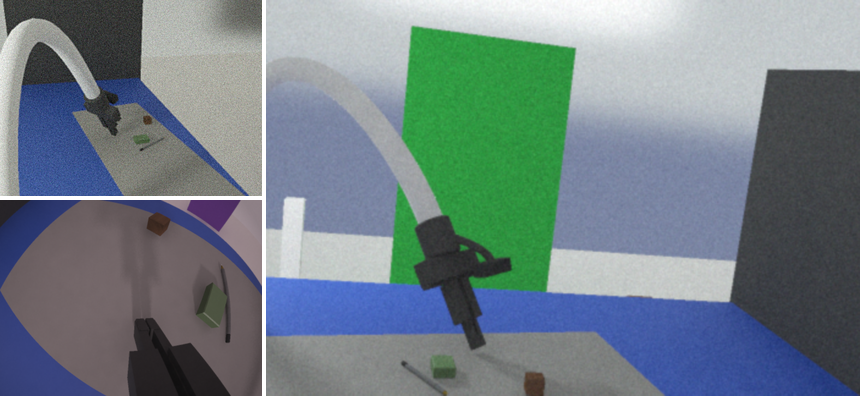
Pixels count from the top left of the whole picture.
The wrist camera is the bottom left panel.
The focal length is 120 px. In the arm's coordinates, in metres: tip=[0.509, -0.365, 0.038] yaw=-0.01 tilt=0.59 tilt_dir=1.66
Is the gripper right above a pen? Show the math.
Pen: pixel (227, 306)
Going straight down, the gripper lands at: (142, 327)
Gap right in the image ≈ 0.136 m
Gap up in the image ≈ 0.015 m
Image right, in the arm's axes = (cos(yaw), sin(yaw)) = (cos(-0.01), sin(-0.01)) = (1.000, -0.010)
Image up, in the arm's axes = (-sin(yaw), cos(yaw)) = (0.010, 1.000)
Move = gap right · image right + gap up · image up = 0.136 · (1.000, -0.010) + 0.015 · (0.010, 1.000) = (0.136, 0.014) m
Goal = tip + move = (0.509, -0.365) + (0.136, 0.014) = (0.645, -0.351) m
Length of the move = √(0.136² + 0.014²) = 0.137 m
Lined up (within 0.02 m)? 0.137 ≥ 0.02, so no
